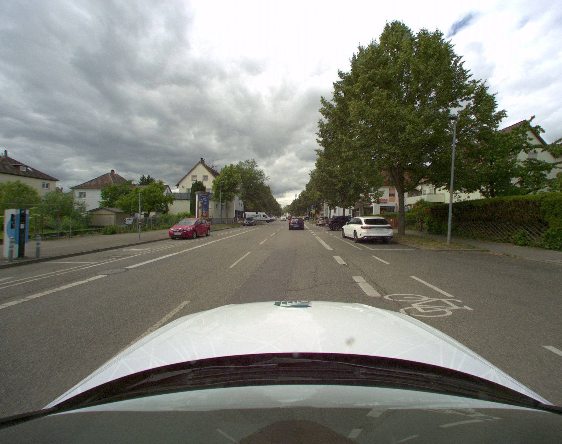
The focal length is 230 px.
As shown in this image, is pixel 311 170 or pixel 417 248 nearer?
pixel 417 248

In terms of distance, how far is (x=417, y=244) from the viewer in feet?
34.6

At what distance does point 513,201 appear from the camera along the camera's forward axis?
9.85 metres

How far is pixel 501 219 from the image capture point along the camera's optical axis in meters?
10.6

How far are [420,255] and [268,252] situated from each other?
582cm

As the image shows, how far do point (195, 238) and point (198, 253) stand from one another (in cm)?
771

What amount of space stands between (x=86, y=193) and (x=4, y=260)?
148 feet

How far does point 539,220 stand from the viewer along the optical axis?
9.19 metres

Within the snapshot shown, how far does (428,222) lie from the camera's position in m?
16.3

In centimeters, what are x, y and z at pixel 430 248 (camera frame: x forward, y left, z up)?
(930, -629, -108)

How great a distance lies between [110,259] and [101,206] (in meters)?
33.5

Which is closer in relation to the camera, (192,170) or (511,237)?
(511,237)

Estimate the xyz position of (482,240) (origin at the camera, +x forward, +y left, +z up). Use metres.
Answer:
(11.53, -10.60, -0.95)

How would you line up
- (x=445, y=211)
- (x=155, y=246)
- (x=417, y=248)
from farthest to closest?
(x=445, y=211)
(x=155, y=246)
(x=417, y=248)

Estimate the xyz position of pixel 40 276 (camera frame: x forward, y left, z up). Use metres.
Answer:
(6.31, 6.35, -1.41)

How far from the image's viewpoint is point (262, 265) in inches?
284

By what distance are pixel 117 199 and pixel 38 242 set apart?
3089 cm

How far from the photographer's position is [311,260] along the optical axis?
7.82 m

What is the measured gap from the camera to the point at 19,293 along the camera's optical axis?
497 centimetres

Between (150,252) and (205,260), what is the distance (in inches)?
150

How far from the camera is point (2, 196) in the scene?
111 ft

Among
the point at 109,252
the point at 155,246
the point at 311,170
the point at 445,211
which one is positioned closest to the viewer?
the point at 109,252

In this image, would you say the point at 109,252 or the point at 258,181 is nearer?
the point at 109,252
